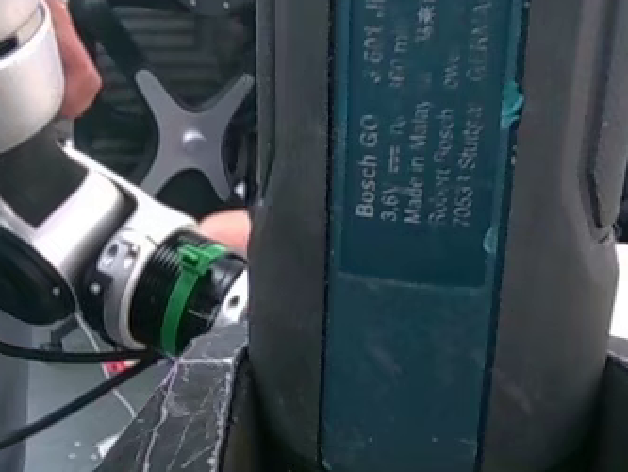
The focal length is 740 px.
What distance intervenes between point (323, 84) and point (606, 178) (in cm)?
2.6

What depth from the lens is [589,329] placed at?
69 millimetres

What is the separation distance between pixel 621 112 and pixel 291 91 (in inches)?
1.15

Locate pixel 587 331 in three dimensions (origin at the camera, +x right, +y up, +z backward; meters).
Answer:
(0.026, -0.009, -0.069)

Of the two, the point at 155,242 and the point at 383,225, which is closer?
the point at 383,225

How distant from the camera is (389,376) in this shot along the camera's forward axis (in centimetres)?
6.9

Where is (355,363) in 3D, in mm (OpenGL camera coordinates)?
(4, -12, -69)

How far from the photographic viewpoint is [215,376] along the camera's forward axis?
0.249ft

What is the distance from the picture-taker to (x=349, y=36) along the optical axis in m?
0.062

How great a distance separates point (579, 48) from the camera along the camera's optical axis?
60 mm

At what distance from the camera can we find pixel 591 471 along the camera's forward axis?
0.262 feet

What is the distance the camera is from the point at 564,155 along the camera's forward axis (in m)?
0.062

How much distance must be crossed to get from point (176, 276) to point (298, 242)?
0.809 ft

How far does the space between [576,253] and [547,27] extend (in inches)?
0.78

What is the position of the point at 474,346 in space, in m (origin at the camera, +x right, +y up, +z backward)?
(0.015, -0.010, -0.066)

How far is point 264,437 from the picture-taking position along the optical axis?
0.256ft

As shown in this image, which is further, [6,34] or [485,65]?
[6,34]

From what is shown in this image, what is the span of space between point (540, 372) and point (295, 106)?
0.109 ft

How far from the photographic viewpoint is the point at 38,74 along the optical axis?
27.4 cm
